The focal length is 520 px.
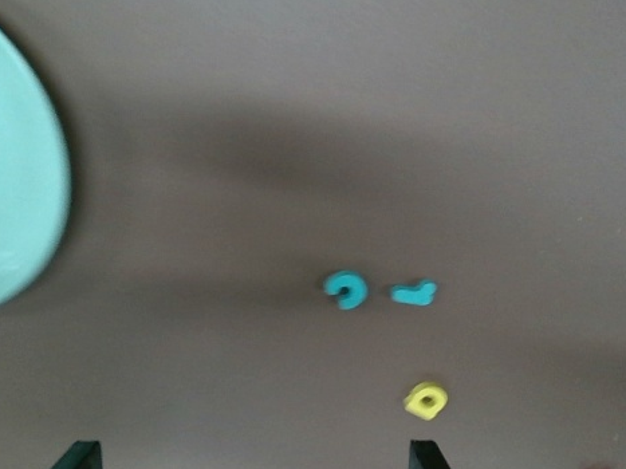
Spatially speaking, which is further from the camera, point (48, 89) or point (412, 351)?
point (412, 351)

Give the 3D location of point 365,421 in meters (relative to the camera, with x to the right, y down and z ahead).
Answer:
(0.039, 0.138, 0.380)

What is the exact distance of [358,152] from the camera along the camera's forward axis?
31.1 centimetres

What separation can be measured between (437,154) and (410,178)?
0.82 inches

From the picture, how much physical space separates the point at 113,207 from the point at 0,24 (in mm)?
113

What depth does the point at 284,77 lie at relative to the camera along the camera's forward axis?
0.29 metres

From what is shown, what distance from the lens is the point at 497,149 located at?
0.32 m

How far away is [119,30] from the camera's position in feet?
0.91

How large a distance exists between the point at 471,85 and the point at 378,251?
0.366 feet

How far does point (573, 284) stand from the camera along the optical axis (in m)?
0.35

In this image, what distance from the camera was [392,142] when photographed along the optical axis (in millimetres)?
310

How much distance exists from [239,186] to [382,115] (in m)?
0.09

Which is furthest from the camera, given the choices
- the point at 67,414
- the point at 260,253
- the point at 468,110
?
the point at 67,414

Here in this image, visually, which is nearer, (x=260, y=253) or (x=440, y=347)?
(x=260, y=253)

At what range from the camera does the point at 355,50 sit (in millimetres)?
291

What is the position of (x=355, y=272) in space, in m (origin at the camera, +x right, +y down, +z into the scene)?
(0.028, 0.025, 0.338)

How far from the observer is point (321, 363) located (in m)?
0.36

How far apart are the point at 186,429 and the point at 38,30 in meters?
0.28

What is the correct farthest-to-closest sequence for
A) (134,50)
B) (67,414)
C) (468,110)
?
(67,414), (468,110), (134,50)

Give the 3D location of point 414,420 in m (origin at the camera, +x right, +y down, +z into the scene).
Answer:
(0.076, 0.138, 0.384)

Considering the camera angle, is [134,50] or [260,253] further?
[260,253]

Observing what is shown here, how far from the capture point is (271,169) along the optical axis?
0.31 metres

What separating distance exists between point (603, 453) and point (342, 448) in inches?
8.13
